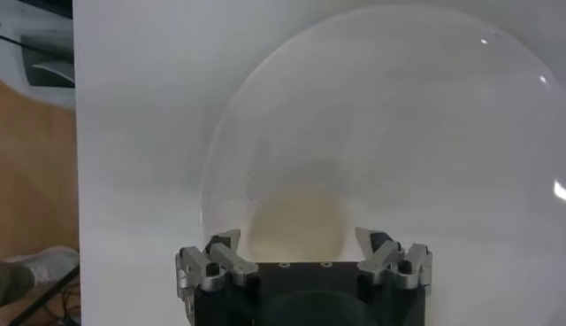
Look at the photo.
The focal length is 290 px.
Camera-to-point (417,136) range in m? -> 0.234 m
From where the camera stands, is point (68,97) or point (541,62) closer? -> Point (541,62)
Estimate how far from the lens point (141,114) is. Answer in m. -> 0.239 m
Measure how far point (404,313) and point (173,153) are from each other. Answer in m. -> 0.199 m
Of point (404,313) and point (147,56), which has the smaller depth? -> Point (404,313)
